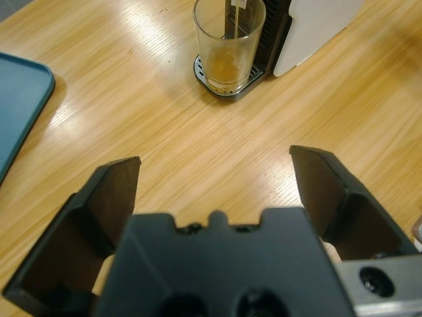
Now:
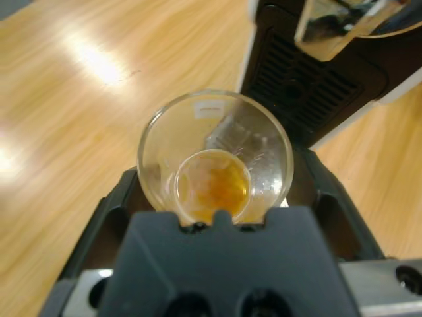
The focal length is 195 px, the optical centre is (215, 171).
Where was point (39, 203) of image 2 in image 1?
[94, 86]
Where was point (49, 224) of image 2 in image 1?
[98, 98]
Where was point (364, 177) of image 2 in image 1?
[320, 102]
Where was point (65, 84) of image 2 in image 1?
[117, 15]
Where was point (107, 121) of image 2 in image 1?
[140, 42]
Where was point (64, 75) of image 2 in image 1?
[117, 10]
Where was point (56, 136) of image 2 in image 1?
[108, 48]
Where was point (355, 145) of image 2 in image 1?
[319, 78]
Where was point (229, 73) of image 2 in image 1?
hidden
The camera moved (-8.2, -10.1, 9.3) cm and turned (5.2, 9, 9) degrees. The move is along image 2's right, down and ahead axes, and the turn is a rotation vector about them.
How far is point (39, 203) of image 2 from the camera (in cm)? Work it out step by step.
In image 1: (94, 86)
Lens distortion: small
Corrected for the turn = (94, 86) rotated by (-5.2, -9, -9) degrees = (40, 121)
Disparity in y = 121 - 203 = -82 px
Pixels from centre = 121 - 171 = -50 px
Depth = (focal length * move down - pixels from centre * move ahead) / disparity = (195 * (-10.1) - (-50) * 9.3) / (-82) = (-1969.5 - (-465)) / (-82) = -1504.5 / (-82) = 18.3 cm
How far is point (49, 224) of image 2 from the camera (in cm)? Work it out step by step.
In image 1: (98, 98)
Lens distortion: small
Corrected for the turn = (98, 98) rotated by (-5.2, -9, -9) degrees = (46, 133)
Disparity in y = 133 - 224 = -91 px
Pixels from centre = 133 - 171 = -38 px
Depth = (focal length * move down - pixels from centre * move ahead) / disparity = (195 * (-10.1) - (-38) * 9.3) / (-91) = (-1969.5 - (-353.4)) / (-91) = -1616.1 / (-91) = 17.8 cm
